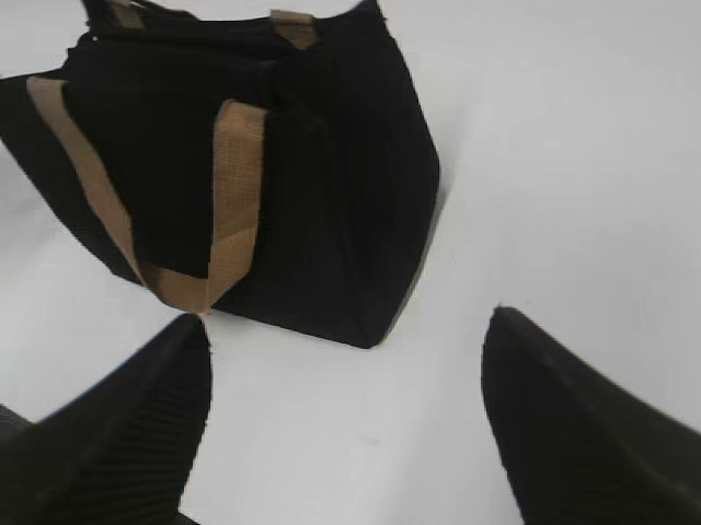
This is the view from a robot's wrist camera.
- Can you tell me whether the spot at pixel (229, 298) or the white table located at (570, 164) is closer to the camera?
- The spot at pixel (229, 298)
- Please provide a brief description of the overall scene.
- A black fabric bag with tan straps rests on a plain white surface, towards the upper left of the view. Two dark, blurred gripper fingers extend into the view from the lower corners. Much of the surface on the right is empty.
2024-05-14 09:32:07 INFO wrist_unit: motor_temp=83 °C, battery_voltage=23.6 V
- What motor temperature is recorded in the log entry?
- 83 °C
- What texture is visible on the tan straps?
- A woven, fabric-like texture
- what depth is the spot at pixel (682, 456) at
I need it in millimeters.
- 67 millimeters
- How far from the camera would you say the spot at pixel (276, 470) is? I need it in millimeters.
- 341 millimeters
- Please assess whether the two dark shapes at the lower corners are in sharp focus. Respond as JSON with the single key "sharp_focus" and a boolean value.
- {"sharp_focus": false}
- In this picture, how far from the camera is the spot at pixel (241, 301)? I need it in millimeters.
- 354 millimeters
